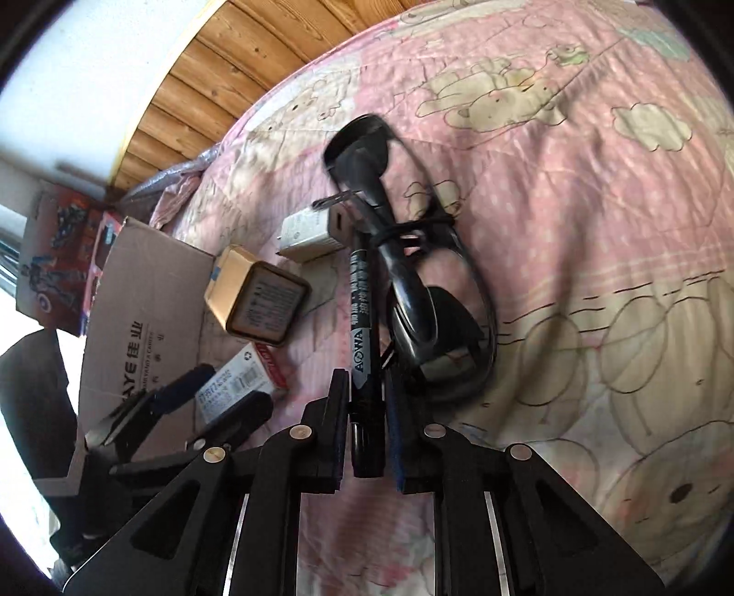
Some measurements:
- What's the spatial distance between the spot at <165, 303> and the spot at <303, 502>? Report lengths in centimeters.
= 22.7
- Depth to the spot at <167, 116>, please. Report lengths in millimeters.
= 378
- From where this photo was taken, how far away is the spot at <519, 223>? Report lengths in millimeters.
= 112
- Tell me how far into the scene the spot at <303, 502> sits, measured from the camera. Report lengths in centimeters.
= 13.6
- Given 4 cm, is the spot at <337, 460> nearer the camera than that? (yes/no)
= No
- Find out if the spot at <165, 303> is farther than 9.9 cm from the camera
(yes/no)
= Yes
